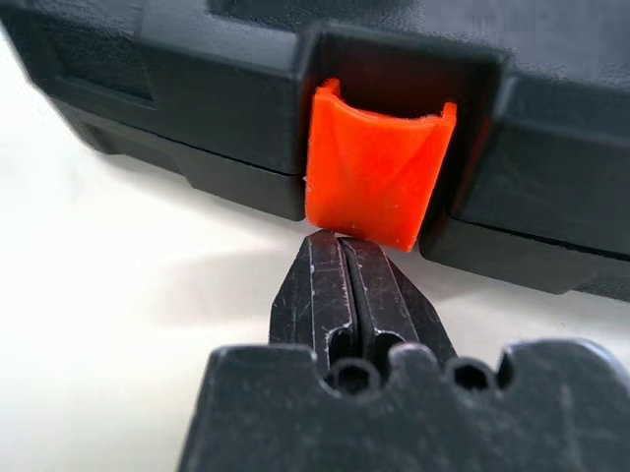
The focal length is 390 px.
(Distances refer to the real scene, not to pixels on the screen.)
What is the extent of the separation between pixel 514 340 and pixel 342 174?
0.06m

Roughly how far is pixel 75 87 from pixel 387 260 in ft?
0.29

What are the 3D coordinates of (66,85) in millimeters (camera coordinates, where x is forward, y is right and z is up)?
(100, -63, 39)

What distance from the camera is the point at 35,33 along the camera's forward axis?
0.09 m

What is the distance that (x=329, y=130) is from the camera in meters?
0.07

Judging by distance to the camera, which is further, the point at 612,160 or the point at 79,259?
the point at 79,259

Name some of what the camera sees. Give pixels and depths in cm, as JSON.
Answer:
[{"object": "orange latch", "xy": [377, 163], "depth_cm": 7.3}]

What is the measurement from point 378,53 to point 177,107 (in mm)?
46

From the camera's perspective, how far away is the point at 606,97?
6.0 cm

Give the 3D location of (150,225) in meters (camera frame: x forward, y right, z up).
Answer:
(0.128, -0.053, 0.003)

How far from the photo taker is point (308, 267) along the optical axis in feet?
0.25

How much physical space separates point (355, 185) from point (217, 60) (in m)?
0.04

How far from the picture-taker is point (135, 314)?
11.2cm

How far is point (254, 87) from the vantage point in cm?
7.5

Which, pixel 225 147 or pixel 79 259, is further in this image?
pixel 79 259

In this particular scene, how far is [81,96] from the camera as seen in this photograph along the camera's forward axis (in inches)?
3.98

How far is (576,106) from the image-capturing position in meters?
0.06

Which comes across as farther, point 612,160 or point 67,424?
point 67,424
